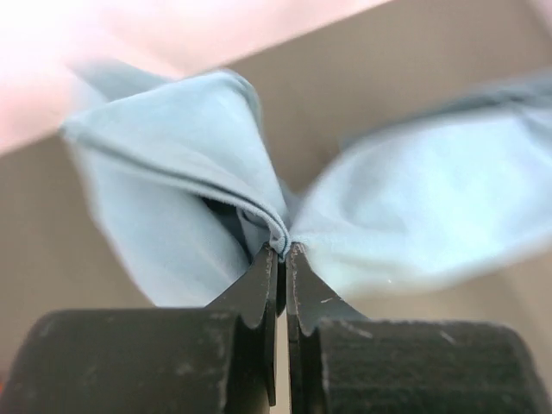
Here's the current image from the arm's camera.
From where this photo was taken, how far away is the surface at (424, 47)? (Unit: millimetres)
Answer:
approximately 586 millimetres
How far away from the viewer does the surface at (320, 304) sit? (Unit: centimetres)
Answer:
approximately 8.1 centimetres
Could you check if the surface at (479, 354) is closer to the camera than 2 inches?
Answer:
yes
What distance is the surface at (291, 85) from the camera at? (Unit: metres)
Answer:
approximately 0.537 metres
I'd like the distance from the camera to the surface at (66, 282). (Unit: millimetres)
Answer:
approximately 436 millimetres
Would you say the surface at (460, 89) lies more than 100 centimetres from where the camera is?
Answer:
no
